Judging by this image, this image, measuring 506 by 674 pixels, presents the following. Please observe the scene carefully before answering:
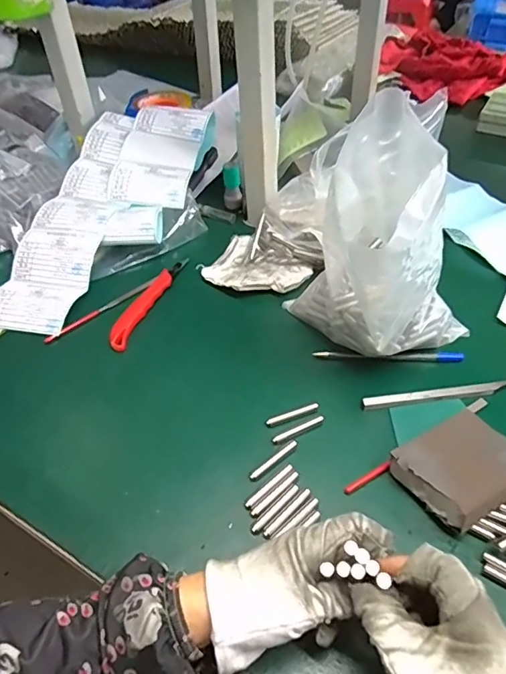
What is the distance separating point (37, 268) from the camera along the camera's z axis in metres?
0.593

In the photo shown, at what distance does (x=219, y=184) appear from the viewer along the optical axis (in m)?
0.732

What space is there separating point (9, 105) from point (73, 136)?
262 mm

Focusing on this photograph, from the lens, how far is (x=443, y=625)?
0.835ft

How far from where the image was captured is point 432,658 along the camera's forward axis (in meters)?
0.246

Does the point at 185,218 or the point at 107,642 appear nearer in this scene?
the point at 107,642

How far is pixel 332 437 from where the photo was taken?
43.3 centimetres

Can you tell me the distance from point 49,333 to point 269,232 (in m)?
0.271

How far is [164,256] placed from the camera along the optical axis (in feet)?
2.093

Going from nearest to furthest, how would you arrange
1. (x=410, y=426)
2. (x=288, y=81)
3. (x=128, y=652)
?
(x=128, y=652) < (x=410, y=426) < (x=288, y=81)

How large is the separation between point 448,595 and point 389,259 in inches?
7.95

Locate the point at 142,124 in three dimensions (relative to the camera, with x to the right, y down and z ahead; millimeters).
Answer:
(-161, -312, 738)

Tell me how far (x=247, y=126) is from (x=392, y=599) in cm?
49.8

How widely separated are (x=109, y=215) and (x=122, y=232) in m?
0.031

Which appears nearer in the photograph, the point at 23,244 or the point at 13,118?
the point at 23,244

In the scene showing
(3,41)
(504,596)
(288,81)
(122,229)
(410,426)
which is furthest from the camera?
(3,41)

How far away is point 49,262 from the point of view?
1.946 ft

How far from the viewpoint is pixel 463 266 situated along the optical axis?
59.5 cm

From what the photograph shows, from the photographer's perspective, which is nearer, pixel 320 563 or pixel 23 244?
pixel 320 563

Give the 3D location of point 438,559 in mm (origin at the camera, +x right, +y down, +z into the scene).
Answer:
(99, 120, 271)

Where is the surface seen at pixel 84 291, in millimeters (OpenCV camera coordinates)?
(-192, -52, 575)

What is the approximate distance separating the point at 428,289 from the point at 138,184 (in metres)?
0.409

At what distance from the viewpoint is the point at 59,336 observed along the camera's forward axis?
539 mm
